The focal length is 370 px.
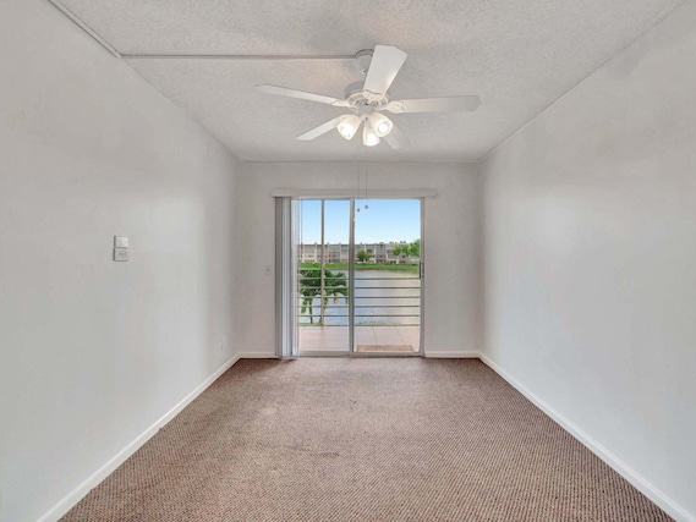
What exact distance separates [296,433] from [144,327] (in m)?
1.21

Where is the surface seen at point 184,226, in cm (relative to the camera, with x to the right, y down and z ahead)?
(-127, -26, 290)

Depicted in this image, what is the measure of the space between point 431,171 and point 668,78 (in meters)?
2.66

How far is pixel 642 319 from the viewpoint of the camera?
1.81 metres

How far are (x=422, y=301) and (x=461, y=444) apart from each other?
212cm

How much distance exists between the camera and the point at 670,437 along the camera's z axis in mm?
1654

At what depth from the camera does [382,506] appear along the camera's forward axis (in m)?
1.76

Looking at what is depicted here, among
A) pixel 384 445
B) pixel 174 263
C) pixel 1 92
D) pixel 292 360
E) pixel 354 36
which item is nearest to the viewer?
pixel 1 92

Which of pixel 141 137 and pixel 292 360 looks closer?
pixel 141 137

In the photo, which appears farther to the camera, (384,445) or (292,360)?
(292,360)

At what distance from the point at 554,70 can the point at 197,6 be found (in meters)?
1.98

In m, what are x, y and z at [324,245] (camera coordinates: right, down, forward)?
(-0.27, -0.19, 4.45)

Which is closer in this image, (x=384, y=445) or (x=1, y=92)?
(x=1, y=92)

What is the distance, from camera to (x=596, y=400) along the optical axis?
217 cm

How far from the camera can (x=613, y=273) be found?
2017 mm

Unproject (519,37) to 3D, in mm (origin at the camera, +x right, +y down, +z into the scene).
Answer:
(880, -1147, 1860)

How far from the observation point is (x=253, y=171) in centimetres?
430

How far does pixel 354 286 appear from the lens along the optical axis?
4.42 metres

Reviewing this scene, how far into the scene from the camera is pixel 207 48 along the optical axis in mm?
2012

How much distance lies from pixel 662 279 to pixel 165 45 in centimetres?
277

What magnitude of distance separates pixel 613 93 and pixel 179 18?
7.57 ft

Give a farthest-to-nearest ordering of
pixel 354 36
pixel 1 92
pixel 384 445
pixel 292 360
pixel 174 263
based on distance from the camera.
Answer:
pixel 292 360 → pixel 174 263 → pixel 384 445 → pixel 354 36 → pixel 1 92

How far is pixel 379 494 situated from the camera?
1.85m
